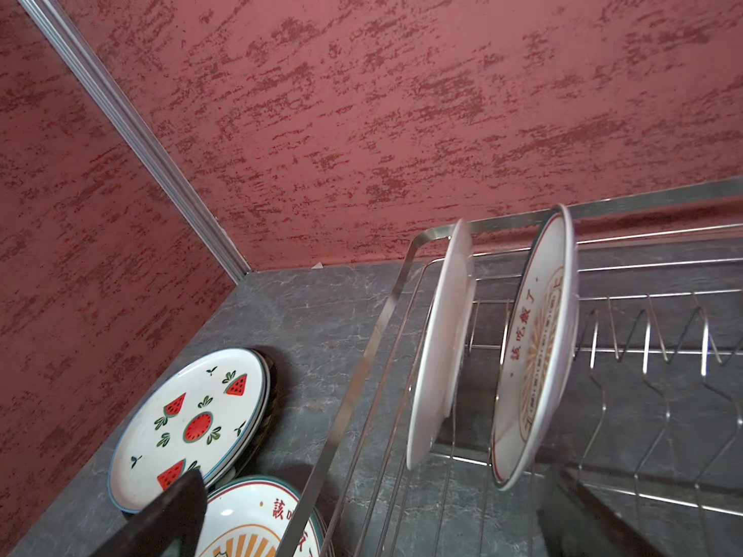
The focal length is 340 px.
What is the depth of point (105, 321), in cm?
59.0
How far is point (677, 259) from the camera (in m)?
0.352
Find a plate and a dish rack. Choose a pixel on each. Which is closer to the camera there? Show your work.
Plate: at (435, 386), depth ~ 20.0 cm
Dish rack: at (706, 422), depth ~ 24.9 cm
Comparison: 20.0 < 24.9
Closer: plate
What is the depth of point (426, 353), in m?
0.185
